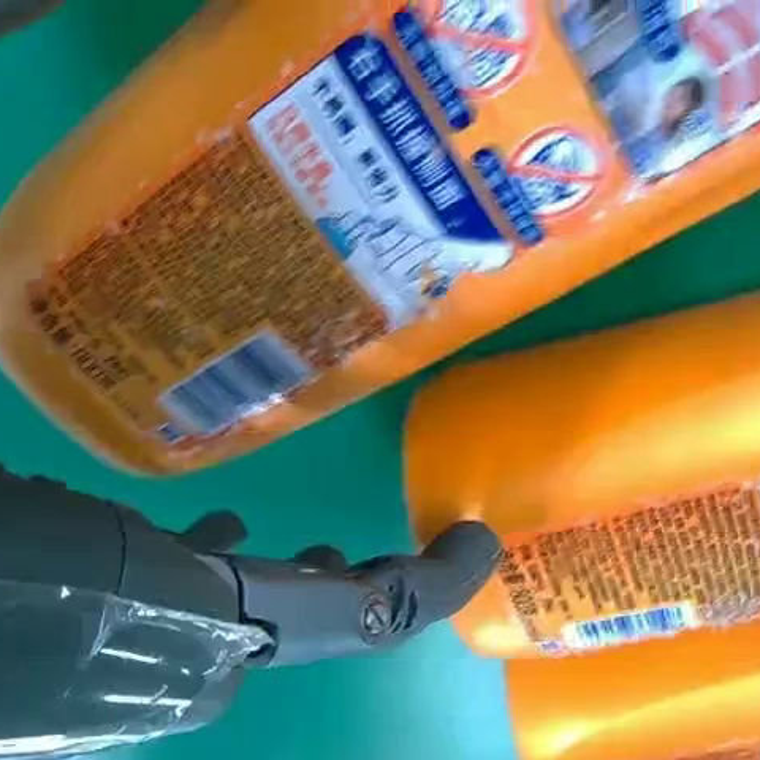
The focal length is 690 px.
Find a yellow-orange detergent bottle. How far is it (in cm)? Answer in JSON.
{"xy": [725, 463], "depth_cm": 15.8}
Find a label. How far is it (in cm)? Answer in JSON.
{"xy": [716, 558], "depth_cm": 16.8}
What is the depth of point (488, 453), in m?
0.178
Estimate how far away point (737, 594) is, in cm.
17.3
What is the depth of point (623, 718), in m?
0.242
